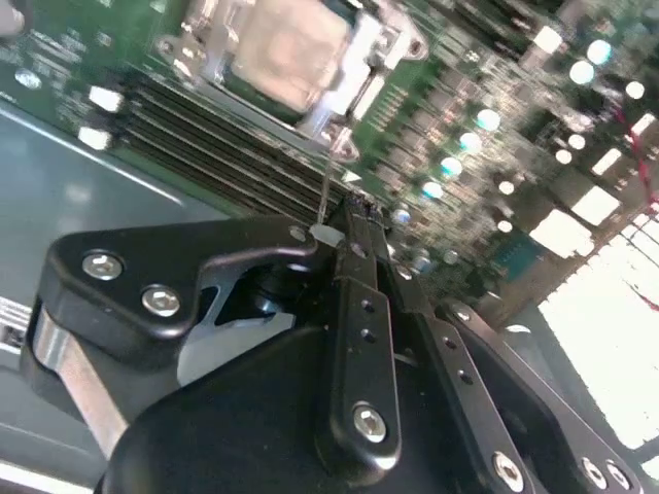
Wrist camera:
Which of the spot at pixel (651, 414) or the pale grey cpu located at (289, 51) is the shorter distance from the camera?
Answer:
the spot at pixel (651, 414)
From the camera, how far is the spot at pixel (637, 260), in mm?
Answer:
167 mm
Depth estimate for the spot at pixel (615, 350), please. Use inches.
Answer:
6.2 in
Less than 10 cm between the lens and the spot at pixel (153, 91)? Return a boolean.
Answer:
false
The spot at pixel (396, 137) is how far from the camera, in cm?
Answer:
19.6 cm
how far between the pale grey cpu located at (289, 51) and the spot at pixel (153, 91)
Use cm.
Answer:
6.7 cm
